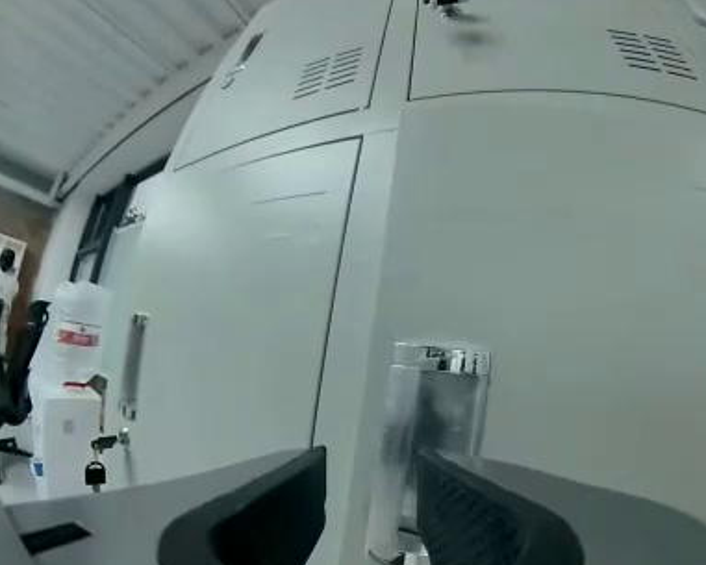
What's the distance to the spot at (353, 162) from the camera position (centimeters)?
19.3
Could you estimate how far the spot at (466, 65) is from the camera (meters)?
0.183
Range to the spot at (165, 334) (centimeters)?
22.9
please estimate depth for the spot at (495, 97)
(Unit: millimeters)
164
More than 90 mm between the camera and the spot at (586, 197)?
yes
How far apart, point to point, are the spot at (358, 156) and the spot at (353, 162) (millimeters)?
6
